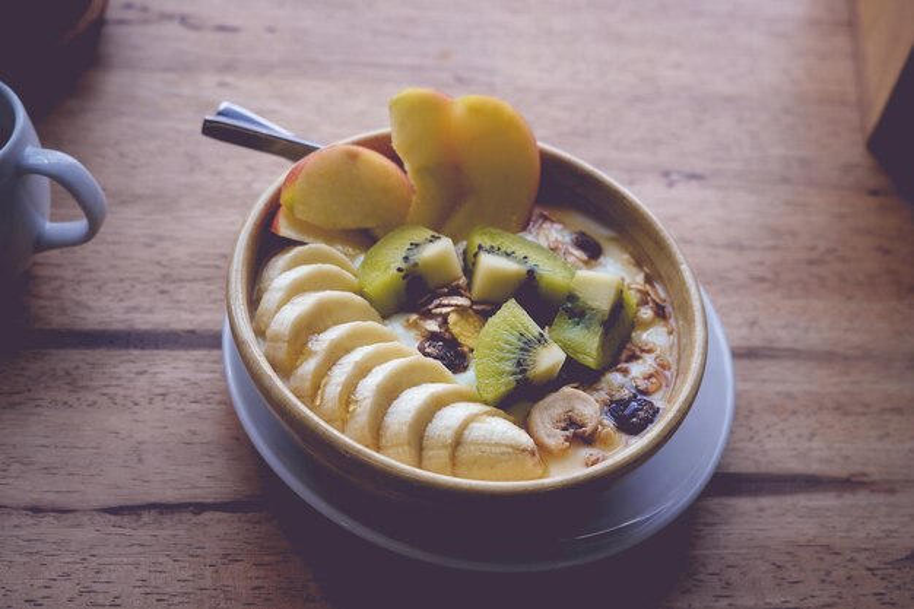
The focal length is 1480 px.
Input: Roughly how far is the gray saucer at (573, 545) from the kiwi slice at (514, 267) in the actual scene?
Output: 96 mm.
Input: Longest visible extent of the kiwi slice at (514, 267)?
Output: 36 mm.
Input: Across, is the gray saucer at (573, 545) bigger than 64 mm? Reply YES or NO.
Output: YES.
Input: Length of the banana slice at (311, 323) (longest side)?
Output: 34 mm.
